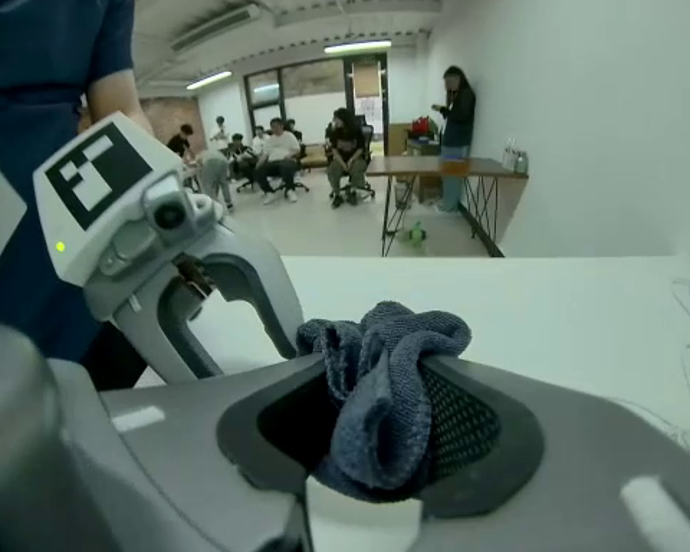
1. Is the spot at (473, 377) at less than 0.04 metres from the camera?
No
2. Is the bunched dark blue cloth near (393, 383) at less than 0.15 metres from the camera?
Yes
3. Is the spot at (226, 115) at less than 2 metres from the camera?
No
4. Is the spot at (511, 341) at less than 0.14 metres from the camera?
No
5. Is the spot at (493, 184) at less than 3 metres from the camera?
Yes
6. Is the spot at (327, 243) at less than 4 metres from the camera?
Yes
